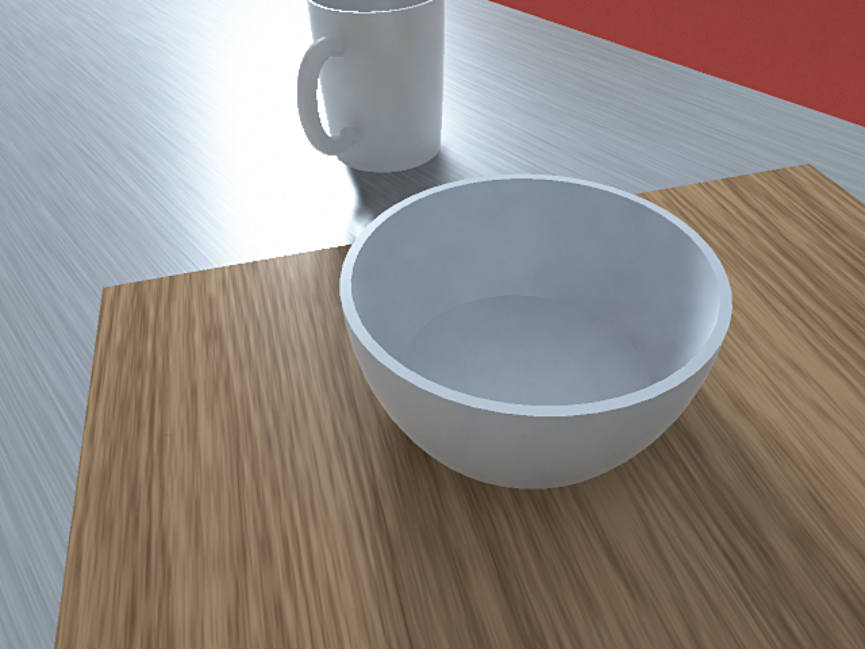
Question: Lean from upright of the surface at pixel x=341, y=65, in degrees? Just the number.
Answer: 2

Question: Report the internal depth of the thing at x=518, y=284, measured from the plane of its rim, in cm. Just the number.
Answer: 5.0

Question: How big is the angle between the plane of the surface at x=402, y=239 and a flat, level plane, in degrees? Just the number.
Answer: 84

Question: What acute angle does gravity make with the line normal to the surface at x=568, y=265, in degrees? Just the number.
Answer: 70

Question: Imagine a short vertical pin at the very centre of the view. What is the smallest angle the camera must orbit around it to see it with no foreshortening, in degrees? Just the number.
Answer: 42

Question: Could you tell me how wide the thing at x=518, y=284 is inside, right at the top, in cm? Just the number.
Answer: 12.0

